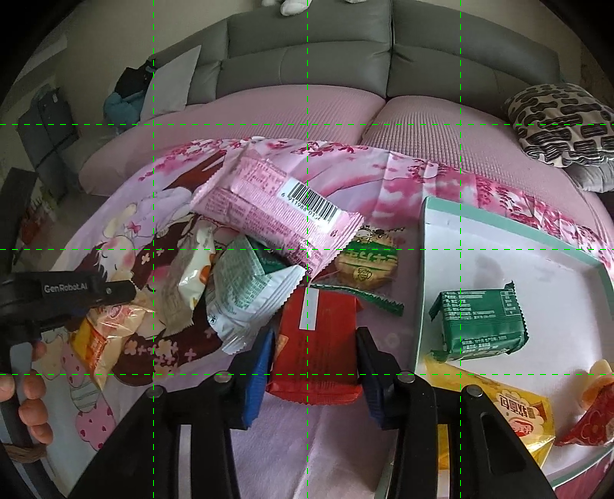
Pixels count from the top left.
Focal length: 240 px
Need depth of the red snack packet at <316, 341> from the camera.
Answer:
0.111 m
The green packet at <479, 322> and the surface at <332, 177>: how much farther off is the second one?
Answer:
0.140 m
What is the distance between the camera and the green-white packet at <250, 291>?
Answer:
0.131 m
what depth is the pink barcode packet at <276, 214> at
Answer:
0.139 m
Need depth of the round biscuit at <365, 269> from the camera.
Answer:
0.163 m
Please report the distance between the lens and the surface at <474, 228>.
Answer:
0.187 m
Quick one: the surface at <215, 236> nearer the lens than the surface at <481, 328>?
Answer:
Nope
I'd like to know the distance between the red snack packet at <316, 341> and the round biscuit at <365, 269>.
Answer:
0.072 m
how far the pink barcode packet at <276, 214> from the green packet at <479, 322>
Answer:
0.144 m
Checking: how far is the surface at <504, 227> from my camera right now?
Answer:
0.172 m
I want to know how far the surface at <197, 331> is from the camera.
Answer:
0.165 m
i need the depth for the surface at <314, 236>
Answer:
0.147 m
